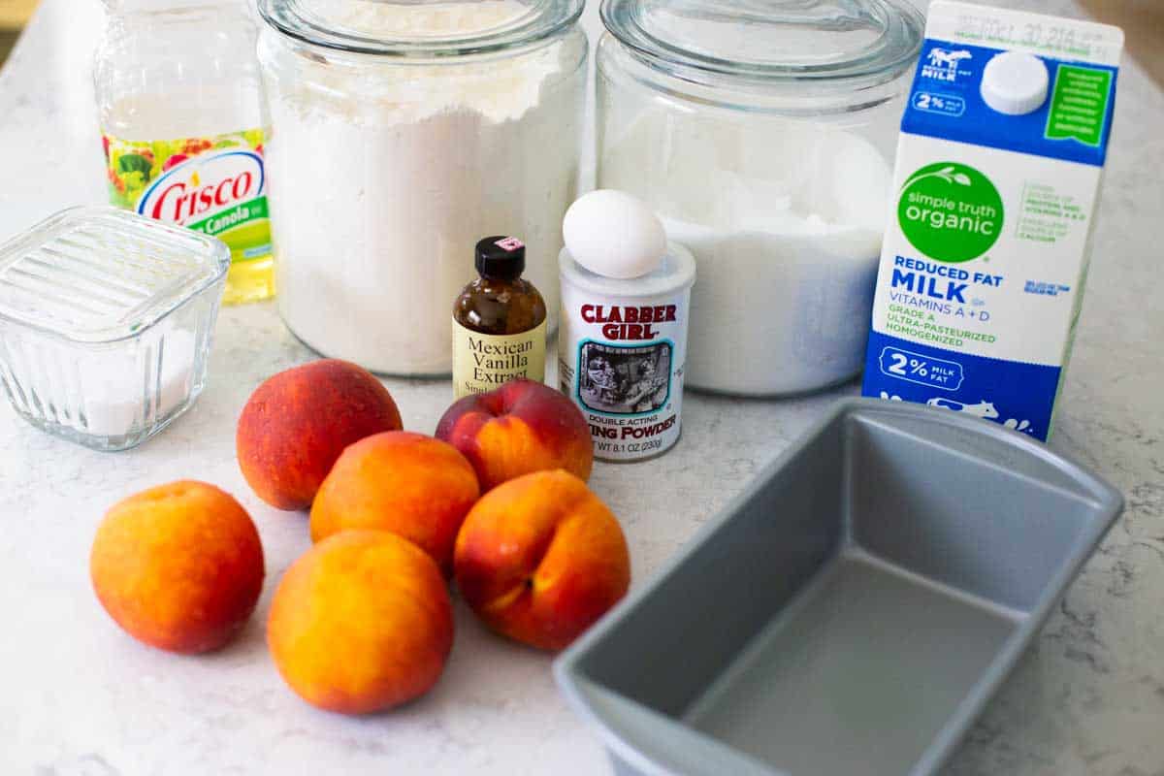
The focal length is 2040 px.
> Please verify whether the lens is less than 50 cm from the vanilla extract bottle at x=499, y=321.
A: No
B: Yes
A: No
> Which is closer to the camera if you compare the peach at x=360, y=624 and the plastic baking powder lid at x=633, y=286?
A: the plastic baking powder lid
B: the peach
B: the peach
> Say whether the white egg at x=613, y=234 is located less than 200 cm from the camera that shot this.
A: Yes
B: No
A: Yes
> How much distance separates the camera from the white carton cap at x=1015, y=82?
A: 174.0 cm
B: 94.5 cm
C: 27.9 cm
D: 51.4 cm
B: 94.5 cm
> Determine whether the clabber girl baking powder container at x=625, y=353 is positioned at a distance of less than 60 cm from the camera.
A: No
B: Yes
A: No
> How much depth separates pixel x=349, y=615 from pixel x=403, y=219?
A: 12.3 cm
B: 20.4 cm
B: 20.4 cm
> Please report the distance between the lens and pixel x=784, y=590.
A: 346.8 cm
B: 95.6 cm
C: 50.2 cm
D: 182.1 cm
B: 95.6 cm
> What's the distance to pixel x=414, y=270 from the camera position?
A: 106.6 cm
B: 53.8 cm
A: 106.6 cm
